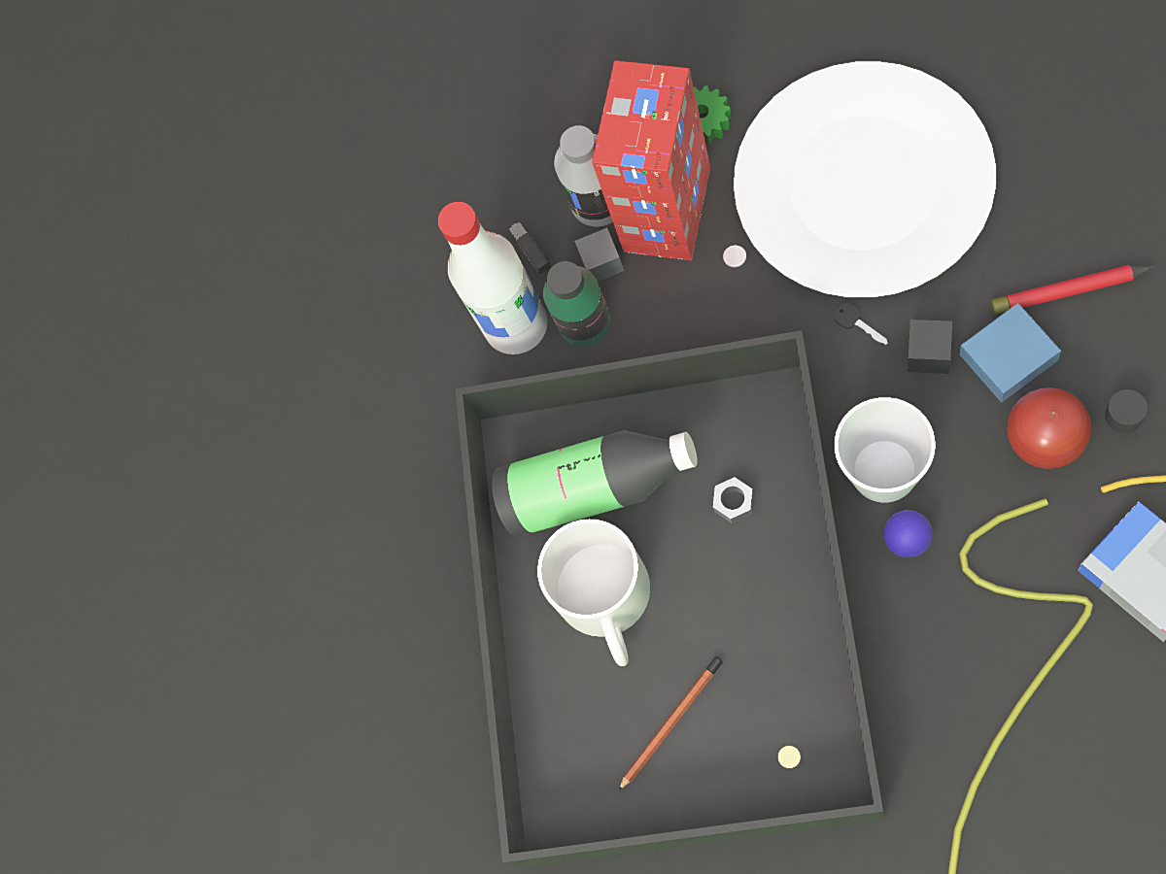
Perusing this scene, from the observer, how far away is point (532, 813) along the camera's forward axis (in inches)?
56.77

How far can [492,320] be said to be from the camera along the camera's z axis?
58.66 inches

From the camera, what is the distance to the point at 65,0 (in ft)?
5.79

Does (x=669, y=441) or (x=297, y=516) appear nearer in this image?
(x=669, y=441)

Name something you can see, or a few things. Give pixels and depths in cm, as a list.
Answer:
- bottle (492, 283): 142.8 cm

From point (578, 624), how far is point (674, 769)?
0.471 feet

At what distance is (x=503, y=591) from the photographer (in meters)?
1.50

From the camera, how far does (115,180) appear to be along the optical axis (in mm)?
1693

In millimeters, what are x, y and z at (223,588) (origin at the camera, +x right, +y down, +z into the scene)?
(-322, 136, 1549)

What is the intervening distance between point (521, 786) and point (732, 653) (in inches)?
8.24

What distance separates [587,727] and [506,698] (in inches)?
2.84

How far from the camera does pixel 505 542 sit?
4.972 feet

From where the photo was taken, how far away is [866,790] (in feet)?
4.60

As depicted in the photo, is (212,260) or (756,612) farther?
(212,260)

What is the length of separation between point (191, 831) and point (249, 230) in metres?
0.56

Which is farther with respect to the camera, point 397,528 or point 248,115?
point 248,115

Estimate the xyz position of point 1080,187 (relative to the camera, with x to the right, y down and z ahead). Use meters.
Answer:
(0.440, -0.220, 1.528)

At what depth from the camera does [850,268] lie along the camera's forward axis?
1.53 metres
